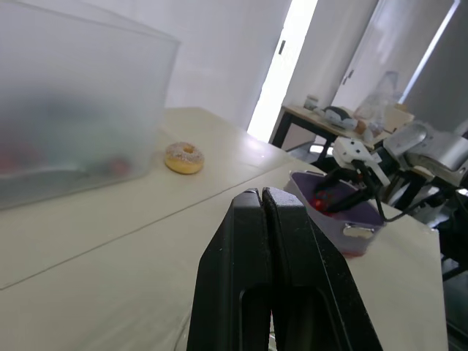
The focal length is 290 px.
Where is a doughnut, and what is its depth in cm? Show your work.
Position in the image: (184, 159)
Endpoints: (164, 157), (203, 157)
Size in pixels = 203 - 164 = 39 px
Real size ≈ 7.3 cm
Distance = focal length * real size / size in pixels = 290 * 7.3 / 39 = 54.3 cm
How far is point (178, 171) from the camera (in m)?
0.53
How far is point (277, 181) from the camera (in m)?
0.63
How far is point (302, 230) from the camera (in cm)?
6.8
